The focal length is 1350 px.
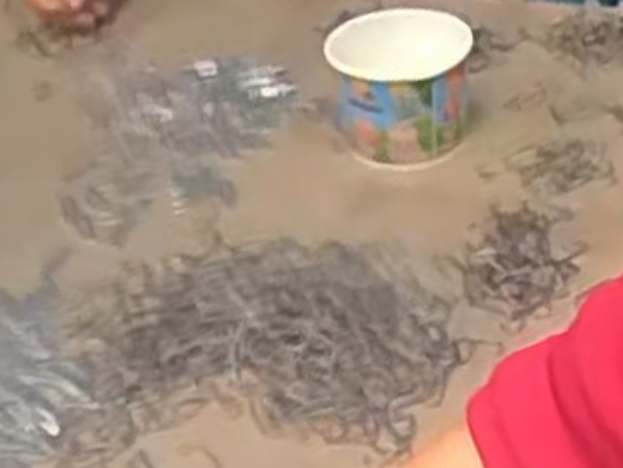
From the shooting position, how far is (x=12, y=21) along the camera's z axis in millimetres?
1073

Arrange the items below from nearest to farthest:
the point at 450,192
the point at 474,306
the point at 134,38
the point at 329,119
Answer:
1. the point at 474,306
2. the point at 450,192
3. the point at 329,119
4. the point at 134,38

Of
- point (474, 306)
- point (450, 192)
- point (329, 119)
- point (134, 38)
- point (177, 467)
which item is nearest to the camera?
point (177, 467)

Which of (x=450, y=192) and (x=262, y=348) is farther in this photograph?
(x=450, y=192)

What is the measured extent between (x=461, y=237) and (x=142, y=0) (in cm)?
41.9

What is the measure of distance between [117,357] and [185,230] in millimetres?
116

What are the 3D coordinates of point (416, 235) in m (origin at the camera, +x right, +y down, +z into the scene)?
(0.063, 0.001, 0.805)

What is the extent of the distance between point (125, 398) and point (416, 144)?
0.829ft

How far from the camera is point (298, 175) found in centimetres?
87.1

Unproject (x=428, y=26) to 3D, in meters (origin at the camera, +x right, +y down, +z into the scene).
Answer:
(0.075, -0.132, 0.856)

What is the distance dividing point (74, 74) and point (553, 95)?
0.362 meters

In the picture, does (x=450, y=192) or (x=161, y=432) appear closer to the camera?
(x=161, y=432)

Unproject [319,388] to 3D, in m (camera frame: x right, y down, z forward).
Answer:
(0.004, 0.079, 0.703)

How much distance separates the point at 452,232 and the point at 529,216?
48mm

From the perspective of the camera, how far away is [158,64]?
39.99 inches

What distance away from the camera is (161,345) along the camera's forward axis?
0.743 m

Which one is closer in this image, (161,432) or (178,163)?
(161,432)

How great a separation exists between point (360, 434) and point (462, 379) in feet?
0.207

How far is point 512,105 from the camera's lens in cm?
91.9

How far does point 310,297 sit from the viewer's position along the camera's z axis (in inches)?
30.25

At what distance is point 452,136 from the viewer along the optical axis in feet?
2.817

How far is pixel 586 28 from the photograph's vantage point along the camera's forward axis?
0.984 m

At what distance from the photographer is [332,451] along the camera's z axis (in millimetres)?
676
